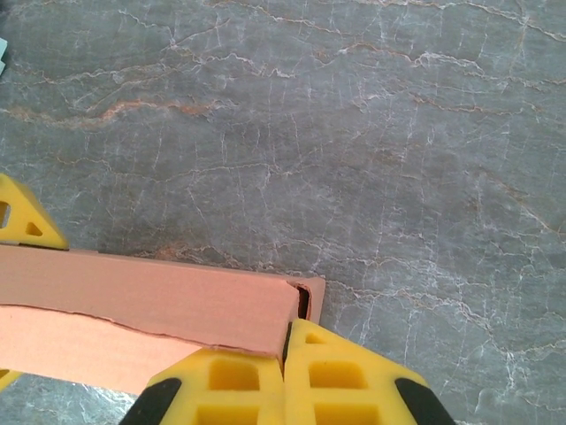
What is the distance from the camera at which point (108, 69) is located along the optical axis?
0.840 feet

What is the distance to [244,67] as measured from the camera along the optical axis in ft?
0.782

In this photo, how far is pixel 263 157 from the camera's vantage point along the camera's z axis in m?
0.225

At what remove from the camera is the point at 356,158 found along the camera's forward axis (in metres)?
0.215

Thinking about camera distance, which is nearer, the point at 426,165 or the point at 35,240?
the point at 35,240

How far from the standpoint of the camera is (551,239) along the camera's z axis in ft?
0.624

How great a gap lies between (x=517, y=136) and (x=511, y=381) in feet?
0.448

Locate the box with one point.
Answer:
(150,314)

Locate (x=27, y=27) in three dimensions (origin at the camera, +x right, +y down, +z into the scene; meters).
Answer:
(-0.207, -0.146, 0.275)

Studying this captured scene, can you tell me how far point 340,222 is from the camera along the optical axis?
21.0cm

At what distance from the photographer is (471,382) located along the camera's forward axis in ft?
0.604

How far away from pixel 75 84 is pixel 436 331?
0.983 feet

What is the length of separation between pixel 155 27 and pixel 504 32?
24.0cm

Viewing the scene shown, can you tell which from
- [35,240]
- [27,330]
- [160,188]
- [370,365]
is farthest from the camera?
[160,188]

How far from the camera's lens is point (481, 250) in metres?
0.195

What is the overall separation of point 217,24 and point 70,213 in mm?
171

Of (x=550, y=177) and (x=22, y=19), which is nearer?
(x=550, y=177)

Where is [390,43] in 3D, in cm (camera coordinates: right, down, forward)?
(6.8, -10.8, 22.5)
